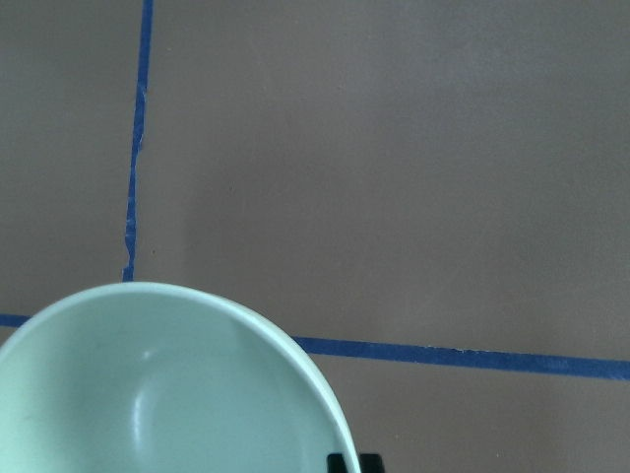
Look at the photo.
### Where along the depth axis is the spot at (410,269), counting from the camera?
That's 10.8 inches.

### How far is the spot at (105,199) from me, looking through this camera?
About 13.6 inches.

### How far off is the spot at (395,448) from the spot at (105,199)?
About 10.6 inches.

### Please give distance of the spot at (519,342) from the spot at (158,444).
Approximately 7.6 inches.

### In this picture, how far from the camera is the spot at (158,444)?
Roughly 7.9 inches.

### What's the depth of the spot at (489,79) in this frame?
Approximately 10.5 inches.

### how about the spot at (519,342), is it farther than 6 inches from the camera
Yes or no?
Yes.

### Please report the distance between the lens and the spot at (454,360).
10.3 inches from the camera.

